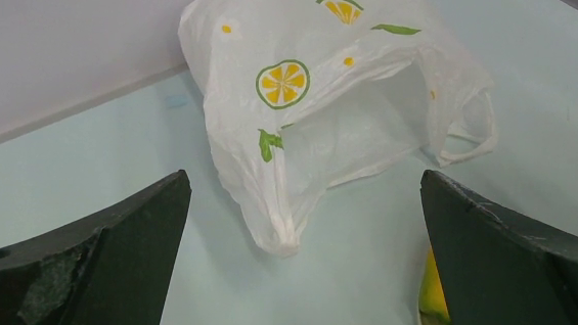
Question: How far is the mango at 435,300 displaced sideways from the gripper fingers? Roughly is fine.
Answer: Right by 0.13 m

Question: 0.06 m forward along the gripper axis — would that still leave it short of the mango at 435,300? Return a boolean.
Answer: False

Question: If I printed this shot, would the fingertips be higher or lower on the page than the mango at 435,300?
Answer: Higher

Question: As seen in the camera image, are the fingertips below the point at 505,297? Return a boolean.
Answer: False

